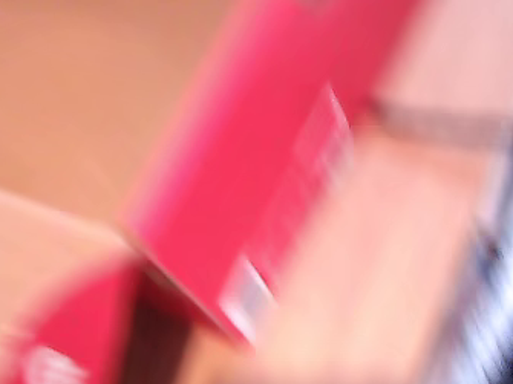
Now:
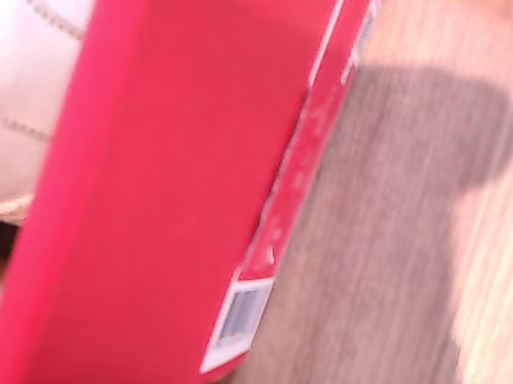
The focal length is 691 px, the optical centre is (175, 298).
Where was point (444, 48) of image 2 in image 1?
[356, 163]
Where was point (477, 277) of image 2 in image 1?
[367, 290]
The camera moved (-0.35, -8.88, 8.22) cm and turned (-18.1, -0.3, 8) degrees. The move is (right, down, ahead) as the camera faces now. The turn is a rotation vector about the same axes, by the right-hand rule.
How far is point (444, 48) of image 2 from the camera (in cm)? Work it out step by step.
Match in image 1: (356, 163)
Lens distortion: small
With the camera's turn undone = (356, 163) rotated by (18.1, 0.3, -8) degrees = (344, -116)
Parallax in y = -116 − 48 = -164 px
Pixels from centre = -116 − 298 = -414 px
Depth = (focal length × move down − pixels from centre × move ahead) ÷ parallax = (691 × (-8.88) − (-414) × 8.22) ÷ (-164) = (-6136.08 − (-3403.08)) ÷ (-164) = -2733 ÷ (-164) = 16.7 cm
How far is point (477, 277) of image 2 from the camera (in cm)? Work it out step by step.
Match in image 1: (367, 290)
Lens distortion: small
With the camera's turn undone = (367, 290) rotated by (18.1, 0.3, -8) degrees = (364, 34)
Parallax in y = 34 − 277 = -243 px
Pixels from centre = 34 − 298 = -264 px
Depth = (focal length × move down − pixels from centre × move ahead) ÷ parallax = (691 × (-8.88) − (-264) × 8.22) ÷ (-243) = (-6136.08 − (-2170.08)) ÷ (-243) = -3966 ÷ (-243) = 16.3 cm
